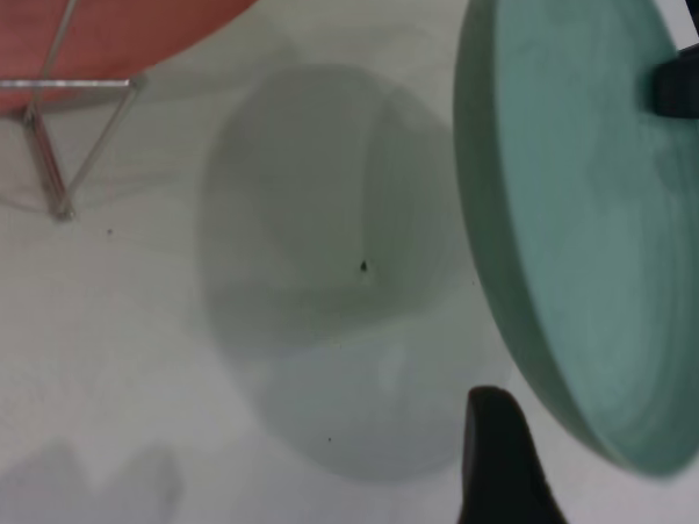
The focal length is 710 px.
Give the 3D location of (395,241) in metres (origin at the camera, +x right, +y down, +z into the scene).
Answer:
(0.023, -0.011, 0.357)

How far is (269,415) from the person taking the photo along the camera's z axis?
0.948 feet

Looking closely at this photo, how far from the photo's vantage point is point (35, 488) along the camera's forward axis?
0.23m

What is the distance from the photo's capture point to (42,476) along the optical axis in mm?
233

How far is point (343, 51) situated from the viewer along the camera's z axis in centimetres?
37.1

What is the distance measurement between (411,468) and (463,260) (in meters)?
0.12

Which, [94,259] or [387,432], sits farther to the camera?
[387,432]

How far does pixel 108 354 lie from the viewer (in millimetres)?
256

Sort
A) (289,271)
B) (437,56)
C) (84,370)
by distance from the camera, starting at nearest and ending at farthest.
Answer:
(84,370) → (289,271) → (437,56)

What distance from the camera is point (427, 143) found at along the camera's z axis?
392mm

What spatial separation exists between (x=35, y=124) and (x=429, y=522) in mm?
234

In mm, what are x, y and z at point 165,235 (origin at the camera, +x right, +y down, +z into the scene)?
(-73, -11, 283)

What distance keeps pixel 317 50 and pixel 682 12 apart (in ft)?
1.47

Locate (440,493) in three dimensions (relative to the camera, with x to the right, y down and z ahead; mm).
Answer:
(42, 108, 330)

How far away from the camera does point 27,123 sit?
26.1cm

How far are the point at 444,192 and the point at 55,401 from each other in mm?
228

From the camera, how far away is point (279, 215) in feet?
1.04

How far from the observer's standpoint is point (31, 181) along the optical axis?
25.7 centimetres

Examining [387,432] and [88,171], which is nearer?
[88,171]

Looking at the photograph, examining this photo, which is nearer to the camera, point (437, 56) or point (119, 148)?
point (119, 148)

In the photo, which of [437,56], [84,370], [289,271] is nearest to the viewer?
[84,370]

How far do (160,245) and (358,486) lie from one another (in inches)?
5.17
